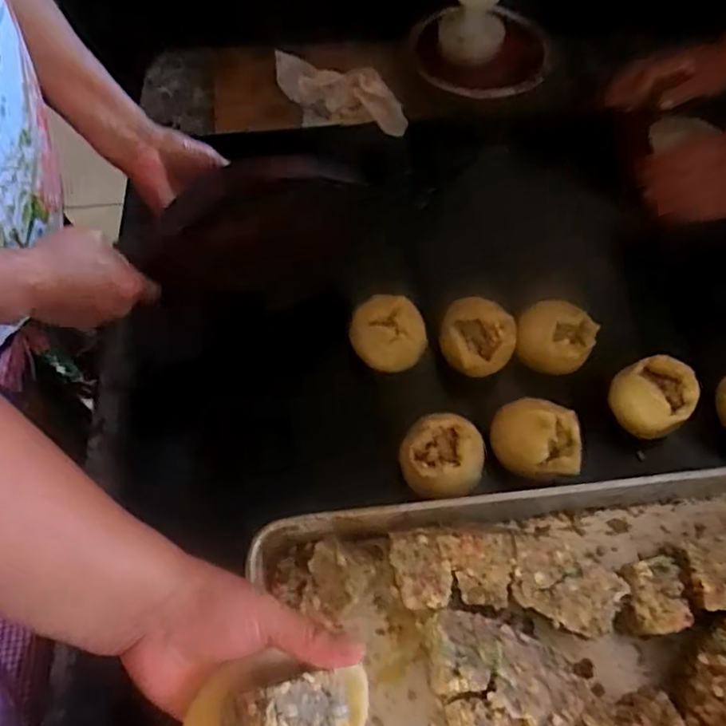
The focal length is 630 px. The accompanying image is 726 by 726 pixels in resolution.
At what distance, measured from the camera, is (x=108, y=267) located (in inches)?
20.28

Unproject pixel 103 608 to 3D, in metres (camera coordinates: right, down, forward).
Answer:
(-0.138, 0.130, 0.334)

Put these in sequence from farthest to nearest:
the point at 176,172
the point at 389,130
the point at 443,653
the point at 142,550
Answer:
the point at 389,130 > the point at 176,172 > the point at 443,653 > the point at 142,550

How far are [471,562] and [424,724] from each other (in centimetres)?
12.7

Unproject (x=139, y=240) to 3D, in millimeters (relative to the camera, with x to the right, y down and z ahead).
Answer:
(-199, -109, 558)

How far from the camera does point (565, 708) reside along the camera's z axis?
44.9 cm

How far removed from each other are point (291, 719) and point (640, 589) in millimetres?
301

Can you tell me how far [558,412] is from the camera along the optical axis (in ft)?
1.839

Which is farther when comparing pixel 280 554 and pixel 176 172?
pixel 176 172

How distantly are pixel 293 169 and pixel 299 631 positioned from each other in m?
0.369

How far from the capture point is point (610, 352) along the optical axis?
84.9 cm

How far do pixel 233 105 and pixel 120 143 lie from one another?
32.7cm

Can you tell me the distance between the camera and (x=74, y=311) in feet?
1.697

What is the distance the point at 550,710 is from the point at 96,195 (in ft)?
2.594

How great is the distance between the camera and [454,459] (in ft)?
1.777

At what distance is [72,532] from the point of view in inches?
12.97

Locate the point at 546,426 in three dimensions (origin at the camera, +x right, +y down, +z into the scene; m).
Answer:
(0.162, 0.056, 0.552)

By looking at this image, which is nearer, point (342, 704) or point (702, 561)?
point (342, 704)

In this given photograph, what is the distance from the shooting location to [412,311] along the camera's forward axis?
0.613 metres

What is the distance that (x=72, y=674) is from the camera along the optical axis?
1.683ft

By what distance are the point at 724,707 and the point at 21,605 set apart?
469mm

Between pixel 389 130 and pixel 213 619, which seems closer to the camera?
pixel 213 619

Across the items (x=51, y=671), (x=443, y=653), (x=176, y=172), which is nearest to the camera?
(x=443, y=653)
